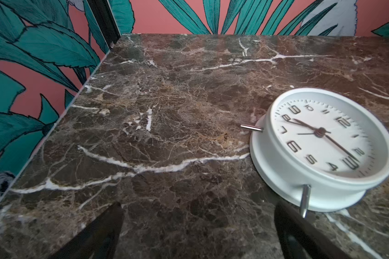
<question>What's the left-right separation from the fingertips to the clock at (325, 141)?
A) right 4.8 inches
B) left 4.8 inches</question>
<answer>A) right 4.8 inches</answer>
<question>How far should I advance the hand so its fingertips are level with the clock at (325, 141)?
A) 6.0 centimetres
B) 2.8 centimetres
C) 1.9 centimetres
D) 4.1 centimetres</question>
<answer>A) 6.0 centimetres</answer>
